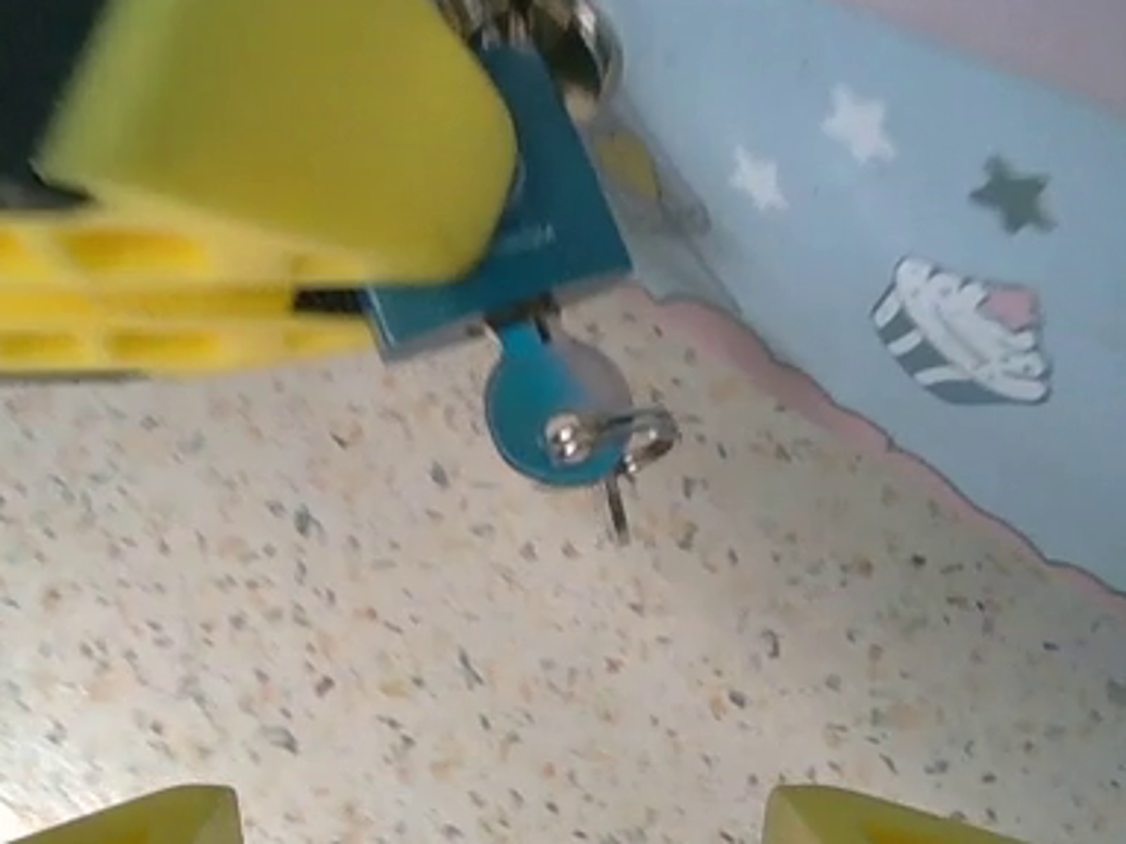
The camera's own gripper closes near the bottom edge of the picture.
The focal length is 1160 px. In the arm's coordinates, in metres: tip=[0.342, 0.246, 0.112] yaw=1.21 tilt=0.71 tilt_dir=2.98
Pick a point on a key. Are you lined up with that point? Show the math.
Key: pixel (548, 427)
Spot straight below the gripper: (605, 761)
Offset right in the image ≈ 0.003 m
Offset up in the image ≈ 0.037 m
Image right, in the arm's axes = (cos(yaw), sin(yaw)) = (cos(1.21), sin(1.21)) = (0.353, 0.936)
Image up, in the arm's axes = (-sin(yaw), cos(yaw)) = (-0.936, 0.353)
Move = offset right * image right + offset up * image up = 0.003 * (0.353, 0.936) + 0.037 * (-0.936, 0.353) = (-0.034, 0.016) m
Target = tip + move = (0.342, 0.246) + (-0.034, 0.016) = (0.308, 0.262) m
Length of the move = sqrt((-0.034)^2 + 0.016^2) = 0.038 m
Lined up (within 0.02 m)? 0.038 >= 0.02, so no
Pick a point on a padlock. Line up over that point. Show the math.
Padlock: pixel (533, 222)
Spot straight below the gripper: (605, 761)
Offset right in the image ≈ 0.004 m
Offset up in the image ≈ 0.054 m
Image right, in the arm's axes = (cos(yaw), sin(yaw)) = (cos(1.21), sin(1.21)) = (0.353, 0.936)
Image up, in the arm's axes = (-sin(yaw), cos(yaw)) = (-0.936, 0.353)
Move = offset right * image right + offset up * image up = 0.004 * (0.353, 0.936) + 0.054 * (-0.936, 0.353) = (-0.049, 0.023) m
Target = tip + move = (0.342, 0.246) + (-0.049, 0.023) = (0.293, 0.269) m
Length of the move = sqrt((-0.049)^2 + 0.023^2) = 0.054 m
Lined up to begin with (within 0.02 m)? 0.054 >= 0.02, so no
